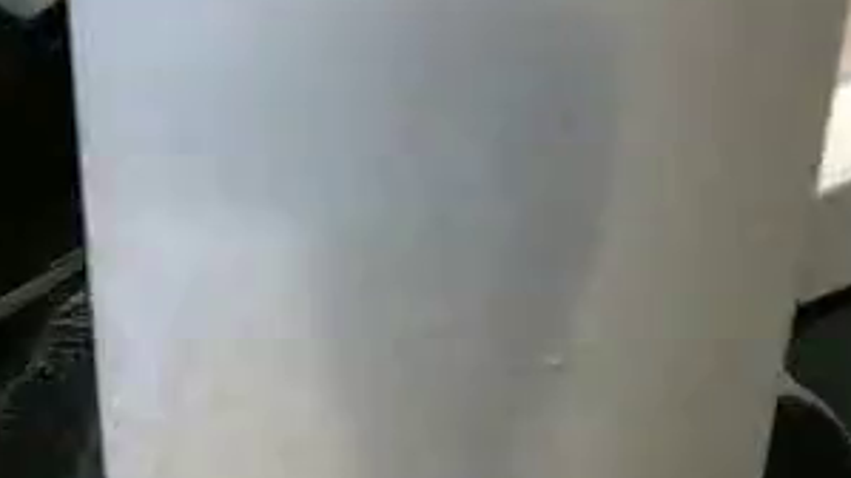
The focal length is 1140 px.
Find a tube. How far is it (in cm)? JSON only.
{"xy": [471, 220], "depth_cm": 5.4}
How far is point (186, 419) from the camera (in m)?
0.06
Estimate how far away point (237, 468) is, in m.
0.06
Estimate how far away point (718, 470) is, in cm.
6.5
